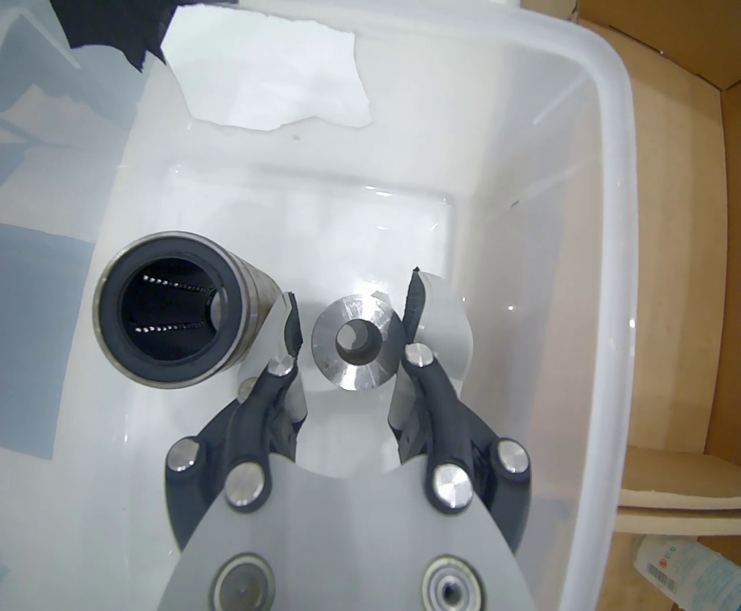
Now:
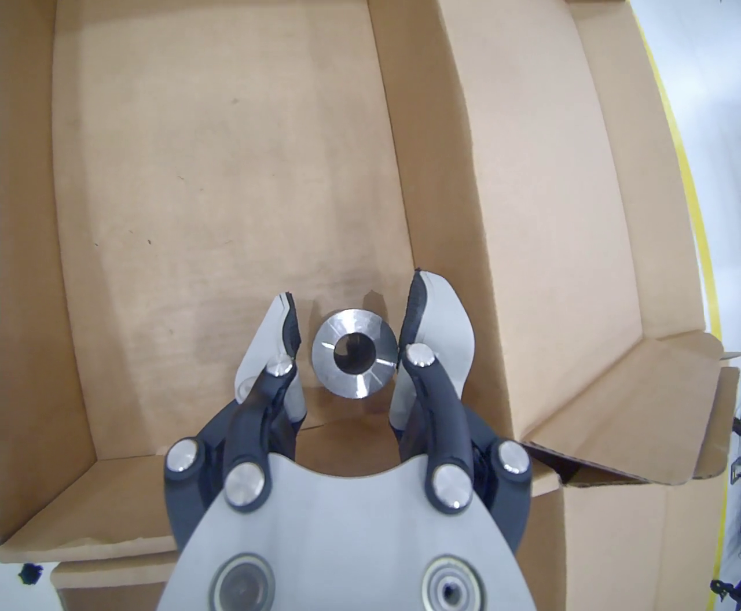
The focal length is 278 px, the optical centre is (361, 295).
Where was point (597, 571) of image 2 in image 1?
out of view
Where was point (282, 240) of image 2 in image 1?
[651, 281]
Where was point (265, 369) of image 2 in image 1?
on the gripper
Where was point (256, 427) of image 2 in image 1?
on the gripper
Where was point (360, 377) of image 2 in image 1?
moved
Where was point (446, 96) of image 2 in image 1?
out of view
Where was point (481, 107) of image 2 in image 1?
out of view
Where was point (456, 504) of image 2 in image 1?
on the gripper
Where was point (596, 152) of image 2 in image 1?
out of view
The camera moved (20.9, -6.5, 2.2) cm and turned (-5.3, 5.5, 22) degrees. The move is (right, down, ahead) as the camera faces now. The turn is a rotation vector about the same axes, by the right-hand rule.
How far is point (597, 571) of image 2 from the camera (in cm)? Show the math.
Match in image 1: out of view, so can't triangulate
Estimated depth ≈ 13.6 cm
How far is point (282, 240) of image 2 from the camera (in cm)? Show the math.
Match in image 1: (651, 281)
Lens distortion: too large to triangulate
Estimated depth ≈ 16.6 cm
